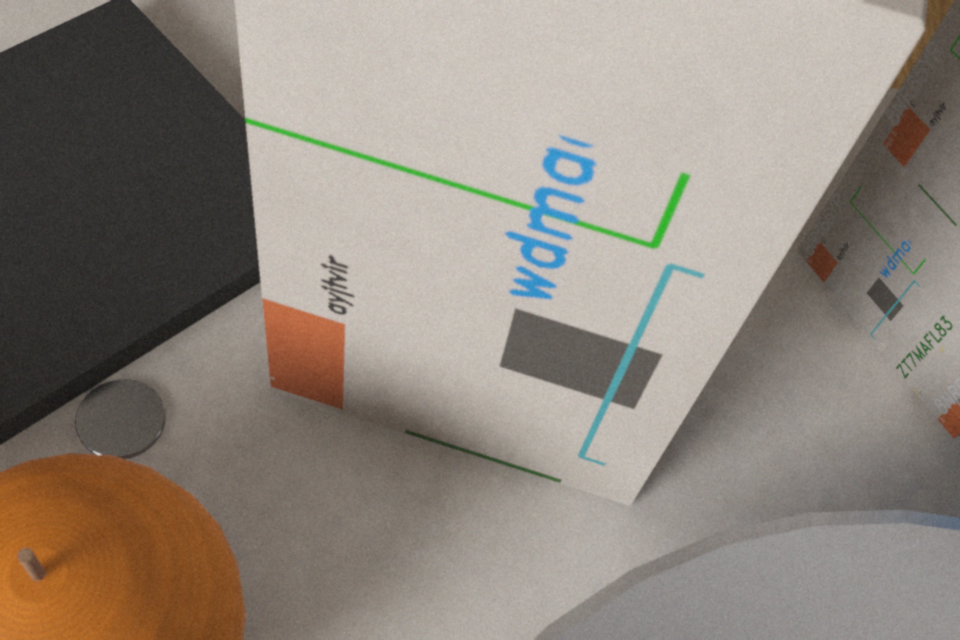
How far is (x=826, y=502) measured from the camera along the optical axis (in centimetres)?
29.1

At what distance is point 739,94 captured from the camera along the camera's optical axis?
16.1 cm

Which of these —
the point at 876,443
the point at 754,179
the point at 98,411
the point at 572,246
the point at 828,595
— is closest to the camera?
the point at 754,179

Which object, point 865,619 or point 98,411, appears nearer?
point 865,619

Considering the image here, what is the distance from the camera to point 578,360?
0.233 metres

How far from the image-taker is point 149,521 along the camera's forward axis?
0.210m

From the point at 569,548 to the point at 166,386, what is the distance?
4.28 inches

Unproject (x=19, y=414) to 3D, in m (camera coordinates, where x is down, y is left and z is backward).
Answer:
(0.022, 0.109, -0.269)

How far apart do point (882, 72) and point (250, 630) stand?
18.2 centimetres

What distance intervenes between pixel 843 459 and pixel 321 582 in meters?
0.139

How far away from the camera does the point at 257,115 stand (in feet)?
0.646

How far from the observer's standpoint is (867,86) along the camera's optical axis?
6.04 inches

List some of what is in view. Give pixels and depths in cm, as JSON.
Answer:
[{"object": "coin", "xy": [120, 419], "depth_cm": 27.8}]

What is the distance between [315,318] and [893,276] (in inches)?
6.05

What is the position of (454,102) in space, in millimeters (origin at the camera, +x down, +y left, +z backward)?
(-34, 4, -180)

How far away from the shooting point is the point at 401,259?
0.221 metres

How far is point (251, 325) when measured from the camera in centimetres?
29.8

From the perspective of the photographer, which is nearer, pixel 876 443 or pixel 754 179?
pixel 754 179
